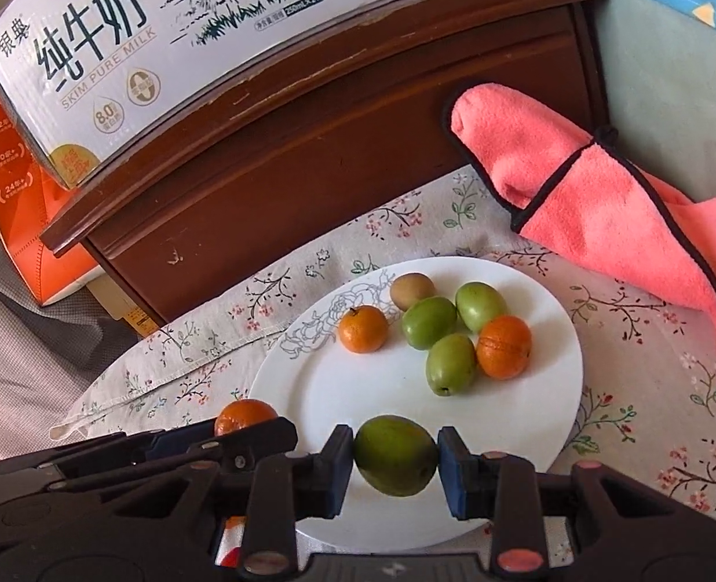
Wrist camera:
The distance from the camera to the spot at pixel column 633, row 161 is 297 mm.
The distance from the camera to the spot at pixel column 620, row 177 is 234 mm.
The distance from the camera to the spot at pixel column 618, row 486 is 69 mm.
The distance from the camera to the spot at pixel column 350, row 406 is 250 mm.
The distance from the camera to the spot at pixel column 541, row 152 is 269 mm.
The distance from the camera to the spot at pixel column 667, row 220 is 199 mm.
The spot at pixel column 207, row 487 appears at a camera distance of 78 mm.
